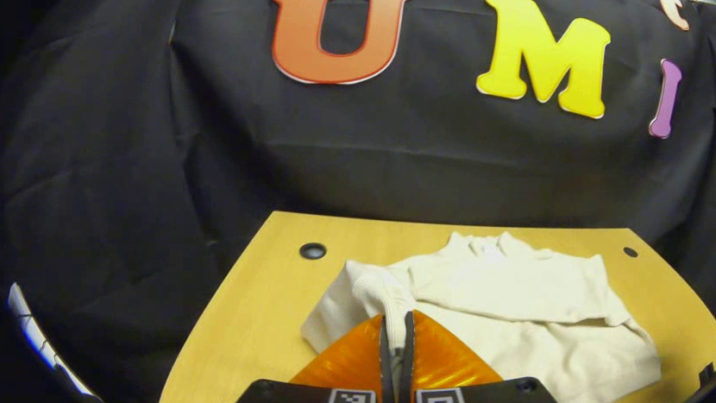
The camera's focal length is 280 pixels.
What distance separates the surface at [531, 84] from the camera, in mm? I'd estimate 435 millimeters.
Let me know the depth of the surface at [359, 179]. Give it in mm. That's 584 millimeters.
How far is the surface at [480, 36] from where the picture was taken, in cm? About 40.7 centimeters from the camera.
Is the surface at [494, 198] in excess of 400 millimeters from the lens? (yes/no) yes
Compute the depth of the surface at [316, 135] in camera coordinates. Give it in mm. Depth: 542 millimeters.
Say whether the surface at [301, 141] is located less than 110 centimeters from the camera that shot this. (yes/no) yes
